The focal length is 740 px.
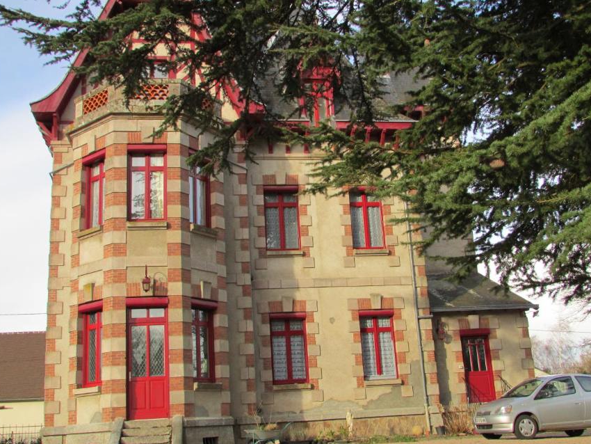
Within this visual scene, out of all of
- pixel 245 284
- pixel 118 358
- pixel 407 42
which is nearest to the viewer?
pixel 407 42

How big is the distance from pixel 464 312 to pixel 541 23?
11.6 m

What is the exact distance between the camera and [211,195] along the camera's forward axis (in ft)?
57.0

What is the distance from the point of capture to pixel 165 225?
16.0m

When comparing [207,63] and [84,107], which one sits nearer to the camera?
[207,63]

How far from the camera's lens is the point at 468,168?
747cm

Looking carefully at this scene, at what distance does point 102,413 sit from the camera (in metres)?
15.0

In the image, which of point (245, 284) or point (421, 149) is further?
point (245, 284)

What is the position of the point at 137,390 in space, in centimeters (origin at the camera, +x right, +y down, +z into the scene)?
(-325, 345, 1518)

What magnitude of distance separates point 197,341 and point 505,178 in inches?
395

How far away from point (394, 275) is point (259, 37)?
10522 millimetres

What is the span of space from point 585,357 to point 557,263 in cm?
6383

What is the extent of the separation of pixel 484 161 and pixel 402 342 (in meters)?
11.4

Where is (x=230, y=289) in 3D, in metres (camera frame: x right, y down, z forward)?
(-1.54, 1.61, 17.57)

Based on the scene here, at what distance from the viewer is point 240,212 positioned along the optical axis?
715 inches

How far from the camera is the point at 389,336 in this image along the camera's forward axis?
18.6 m

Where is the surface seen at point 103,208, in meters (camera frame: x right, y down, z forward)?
(-4.33, -0.31, 16.66)

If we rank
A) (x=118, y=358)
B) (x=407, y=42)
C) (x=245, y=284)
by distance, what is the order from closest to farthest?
(x=407, y=42)
(x=118, y=358)
(x=245, y=284)

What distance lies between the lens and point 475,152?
747 cm

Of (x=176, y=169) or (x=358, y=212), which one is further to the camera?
(x=358, y=212)

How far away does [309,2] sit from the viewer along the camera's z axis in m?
9.00

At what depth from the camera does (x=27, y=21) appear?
7780 mm

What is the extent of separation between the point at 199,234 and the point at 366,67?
8.44 meters
